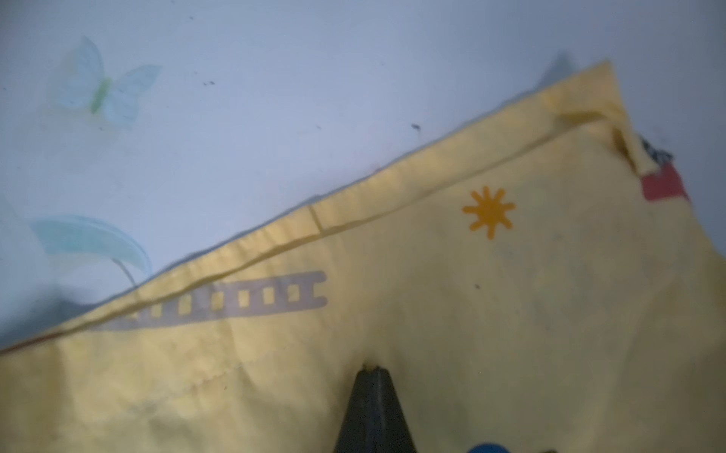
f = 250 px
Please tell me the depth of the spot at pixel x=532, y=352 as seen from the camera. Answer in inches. Roughly 3.8 inches.
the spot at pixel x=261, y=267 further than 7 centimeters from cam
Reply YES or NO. YES.
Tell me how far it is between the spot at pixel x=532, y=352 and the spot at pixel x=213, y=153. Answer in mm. ~150 millimeters
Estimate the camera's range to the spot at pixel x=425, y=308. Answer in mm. Around 98 millimeters.
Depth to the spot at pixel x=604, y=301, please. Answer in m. Approximately 0.098 meters.
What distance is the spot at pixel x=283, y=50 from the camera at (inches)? It's roughly 4.6 inches from the lens.
